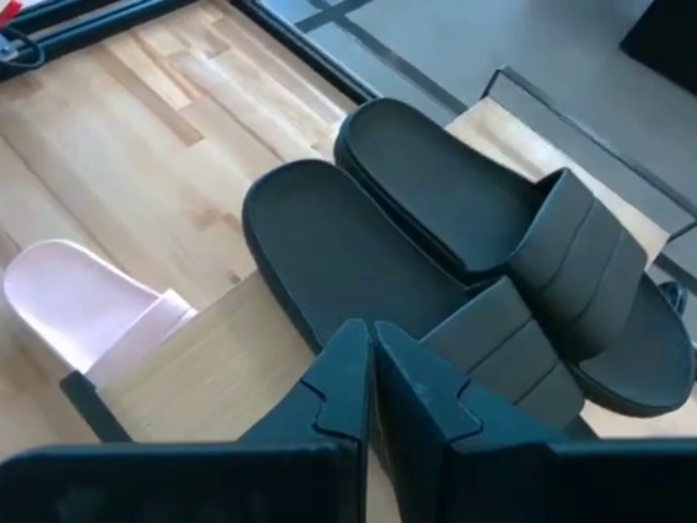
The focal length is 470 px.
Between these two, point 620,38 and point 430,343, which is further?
point 620,38

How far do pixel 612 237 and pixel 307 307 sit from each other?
0.19 meters

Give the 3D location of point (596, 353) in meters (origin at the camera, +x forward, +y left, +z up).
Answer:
(0.276, -0.142, -0.053)

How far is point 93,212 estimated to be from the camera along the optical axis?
465mm

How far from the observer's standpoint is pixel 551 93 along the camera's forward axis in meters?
2.13

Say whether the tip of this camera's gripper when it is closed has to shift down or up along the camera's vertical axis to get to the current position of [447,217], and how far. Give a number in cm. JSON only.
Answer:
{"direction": "up", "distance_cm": 4.8}

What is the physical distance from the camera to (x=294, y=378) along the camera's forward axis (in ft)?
0.93

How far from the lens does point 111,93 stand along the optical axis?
1.778 ft

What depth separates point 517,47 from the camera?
225.1 cm

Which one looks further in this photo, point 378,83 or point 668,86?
point 668,86

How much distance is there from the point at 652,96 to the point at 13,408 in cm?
271.1

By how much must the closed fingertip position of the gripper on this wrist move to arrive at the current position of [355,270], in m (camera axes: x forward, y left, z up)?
(0.182, 0.004, 0.012)

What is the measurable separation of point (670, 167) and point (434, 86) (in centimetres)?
107.0

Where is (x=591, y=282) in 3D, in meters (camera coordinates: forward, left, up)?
(0.275, -0.139, -0.012)

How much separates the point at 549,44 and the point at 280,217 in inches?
97.60

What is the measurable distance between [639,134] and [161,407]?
2.41 meters

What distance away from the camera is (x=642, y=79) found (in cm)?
231.5

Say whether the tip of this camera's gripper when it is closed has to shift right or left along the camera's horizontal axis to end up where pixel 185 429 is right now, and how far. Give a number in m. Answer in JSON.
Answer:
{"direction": "left", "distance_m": 0.097}

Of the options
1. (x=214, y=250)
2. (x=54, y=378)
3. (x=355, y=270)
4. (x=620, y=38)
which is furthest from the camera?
(x=620, y=38)

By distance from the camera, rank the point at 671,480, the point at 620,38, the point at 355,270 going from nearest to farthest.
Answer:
the point at 671,480 < the point at 355,270 < the point at 620,38

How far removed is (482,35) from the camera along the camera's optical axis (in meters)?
2.24

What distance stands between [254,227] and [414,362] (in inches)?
8.67

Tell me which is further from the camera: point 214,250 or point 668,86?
point 668,86

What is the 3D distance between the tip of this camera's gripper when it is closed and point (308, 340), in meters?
0.17

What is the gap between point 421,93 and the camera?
1968mm

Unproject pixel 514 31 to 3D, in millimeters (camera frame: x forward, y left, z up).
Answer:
(2308, -807, 1119)

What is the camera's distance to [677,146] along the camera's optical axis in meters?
2.13
